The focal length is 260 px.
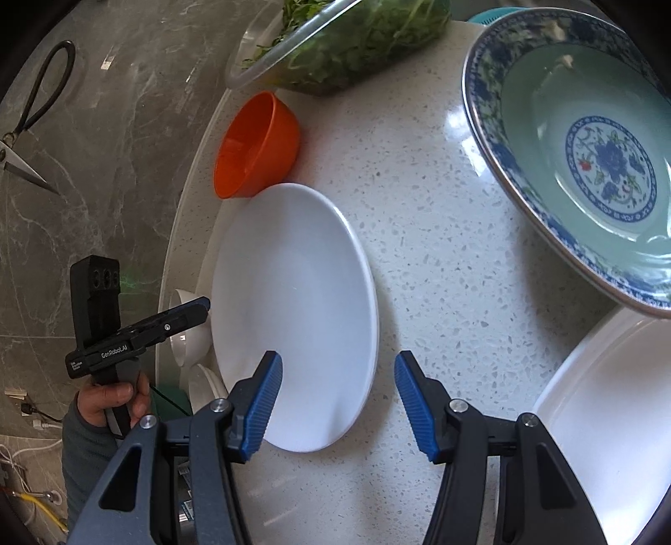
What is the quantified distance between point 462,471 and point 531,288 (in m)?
0.101

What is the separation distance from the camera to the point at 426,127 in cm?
14.6

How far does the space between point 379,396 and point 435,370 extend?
50 mm

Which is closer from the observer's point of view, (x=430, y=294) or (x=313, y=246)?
(x=430, y=294)

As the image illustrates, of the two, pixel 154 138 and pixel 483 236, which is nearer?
pixel 483 236

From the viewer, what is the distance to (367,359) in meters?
0.162

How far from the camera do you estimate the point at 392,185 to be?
164mm

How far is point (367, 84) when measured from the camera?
0.184m

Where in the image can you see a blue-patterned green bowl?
[587, 168]

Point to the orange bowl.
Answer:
(256,147)

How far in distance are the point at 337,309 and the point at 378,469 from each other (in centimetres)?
13.3

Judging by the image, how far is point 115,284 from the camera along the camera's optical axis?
0.619ft

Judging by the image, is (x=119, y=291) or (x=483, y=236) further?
(x=119, y=291)

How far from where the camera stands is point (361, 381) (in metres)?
0.166

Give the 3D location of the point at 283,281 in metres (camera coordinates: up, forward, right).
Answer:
(0.006, 0.240, -0.050)

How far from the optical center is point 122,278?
0.331m

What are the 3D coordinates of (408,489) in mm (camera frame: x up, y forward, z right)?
(-151, 144, 54)

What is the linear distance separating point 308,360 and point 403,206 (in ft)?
0.468

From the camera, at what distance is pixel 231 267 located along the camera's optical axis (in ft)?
0.961
